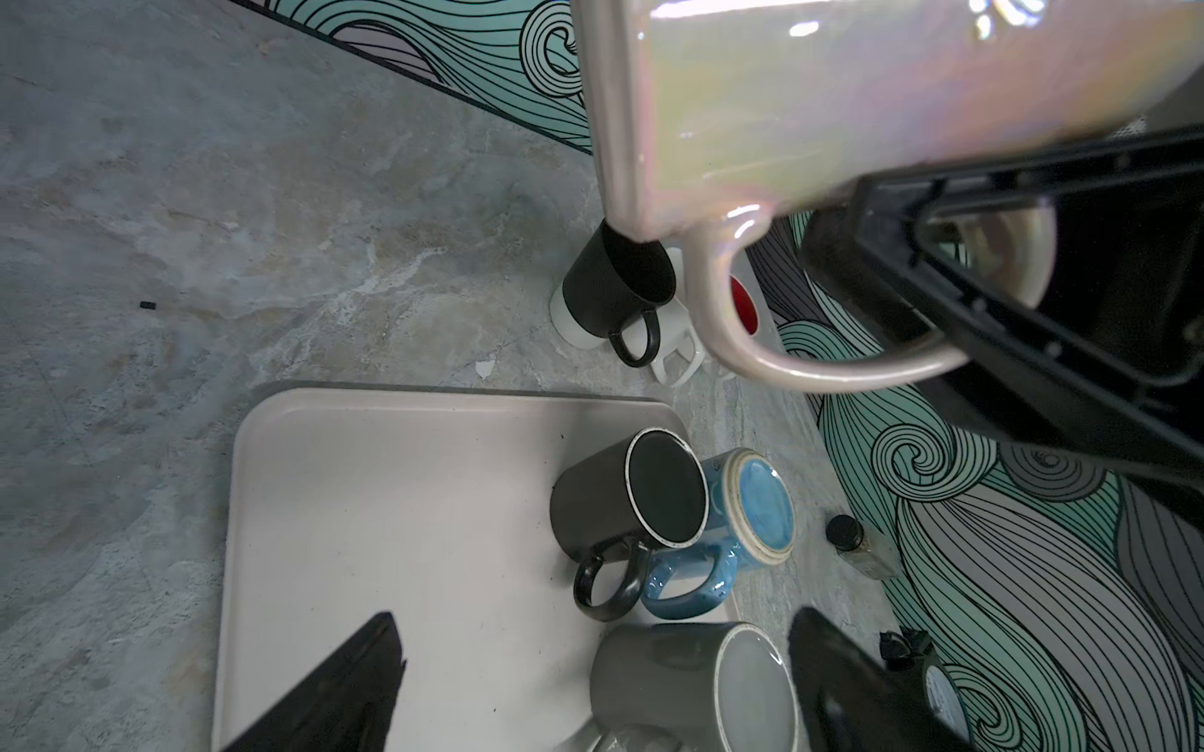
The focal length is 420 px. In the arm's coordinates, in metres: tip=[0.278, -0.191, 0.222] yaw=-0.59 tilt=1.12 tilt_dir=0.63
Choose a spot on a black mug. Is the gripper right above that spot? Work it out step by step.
Black mug: at (629, 499)
Going straight down, the gripper lands at: (386, 641)
Gap right in the image ≈ 0.111 m
Gap up in the image ≈ 0.075 m
Image right, in the arm's axes = (cos(yaw), sin(yaw)) = (cos(-0.59), sin(-0.59)) = (0.831, -0.556)
Image up, in the arm's axes = (-sin(yaw), cos(yaw)) = (0.556, 0.831)
Move = gap right × image right + gap up × image up = 0.111 × (0.831, -0.556) + 0.075 × (0.556, 0.831) = (0.134, 0.001) m
Goal = tip + move = (0.278, -0.191) + (0.134, 0.001) = (0.412, -0.190) m
Length of the move = √(0.134² + 0.001²) = 0.134 m
Lined up (within 0.02 m)? 0.134 ≥ 0.02, so no
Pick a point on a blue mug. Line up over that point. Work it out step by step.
Blue mug: at (746, 539)
Going straight down, the gripper lands at: (386, 641)
Gap right in the image ≈ 0.203 m
Gap up in the image ≈ 0.059 m
Image right, in the arm's axes = (cos(yaw), sin(yaw)) = (cos(-0.59), sin(-0.59)) = (0.831, -0.556)
Image up, in the arm's axes = (-sin(yaw), cos(yaw)) = (0.556, 0.831)
Move = gap right × image right + gap up × image up = 0.203 × (0.831, -0.556) + 0.059 × (0.556, 0.831) = (0.201, -0.064) m
Goal = tip + move = (0.278, -0.191) + (0.201, -0.064) = (0.479, -0.255) m
Length of the move = √(0.201² + (-0.064)²) = 0.211 m
Already lined up (within 0.02 m)? 0.211 ≥ 0.02, so no
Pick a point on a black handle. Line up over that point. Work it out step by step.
Black handle: at (624, 599)
Going straight down, the gripper lands at: (386, 641)
Gap right in the image ≈ 0.123 m
Gap up in the image ≈ 0.022 m
Image right, in the arm's axes = (cos(yaw), sin(yaw)) = (cos(-0.59), sin(-0.59)) = (0.831, -0.556)
Image up, in the arm's axes = (-sin(yaw), cos(yaw)) = (0.556, 0.831)
Move = gap right × image right + gap up × image up = 0.123 × (0.831, -0.556) + 0.022 × (0.556, 0.831) = (0.114, -0.050) m
Goal = tip + move = (0.278, -0.191) + (0.114, -0.050) = (0.392, -0.241) m
Length of the move = √(0.114² + (-0.050)²) = 0.124 m
Already lined up (within 0.02 m)? 0.124 ≥ 0.02, so no
